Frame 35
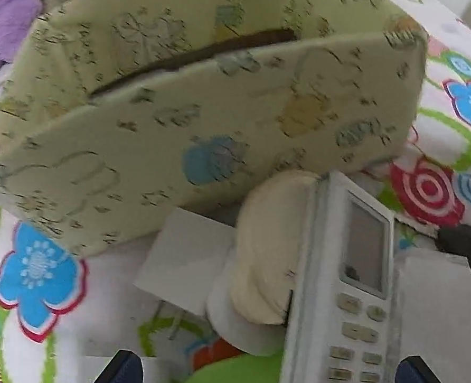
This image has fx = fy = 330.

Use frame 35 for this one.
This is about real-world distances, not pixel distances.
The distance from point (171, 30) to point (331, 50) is 16.2cm.
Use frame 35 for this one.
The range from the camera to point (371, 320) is 11.7cm.
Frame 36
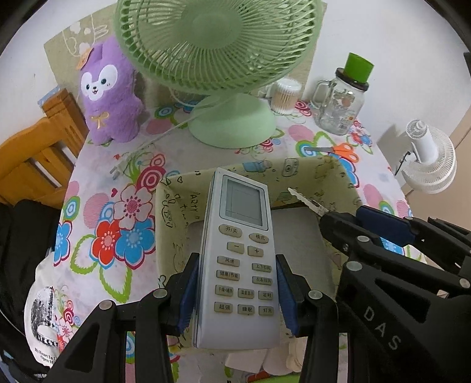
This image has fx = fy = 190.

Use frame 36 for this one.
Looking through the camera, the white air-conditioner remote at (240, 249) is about 10.1cm away.
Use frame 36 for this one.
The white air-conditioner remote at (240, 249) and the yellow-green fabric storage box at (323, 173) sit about 15.0cm from each other.
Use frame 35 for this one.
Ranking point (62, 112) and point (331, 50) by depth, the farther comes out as point (62, 112).
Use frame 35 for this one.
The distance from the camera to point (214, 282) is 14.6cm.
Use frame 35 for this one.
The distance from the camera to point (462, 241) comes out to 15.7cm.
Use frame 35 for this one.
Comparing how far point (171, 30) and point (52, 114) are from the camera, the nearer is point (52, 114).
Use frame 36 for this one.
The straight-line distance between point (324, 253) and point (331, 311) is 18.9cm.
